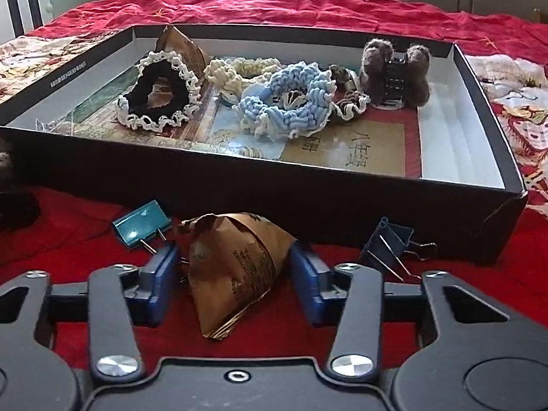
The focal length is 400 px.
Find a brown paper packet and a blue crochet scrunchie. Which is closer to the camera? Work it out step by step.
Brown paper packet: pixel (237, 253), depth ≈ 13.4 cm
Blue crochet scrunchie: pixel (264, 117), depth ≈ 23.8 cm
Compare the depths: 13.4 < 23.8
Closer: brown paper packet
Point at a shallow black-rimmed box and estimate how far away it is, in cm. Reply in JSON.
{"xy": [464, 202], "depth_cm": 14.2}
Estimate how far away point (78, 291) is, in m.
0.083
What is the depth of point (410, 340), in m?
0.124
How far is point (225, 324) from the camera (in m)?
0.142
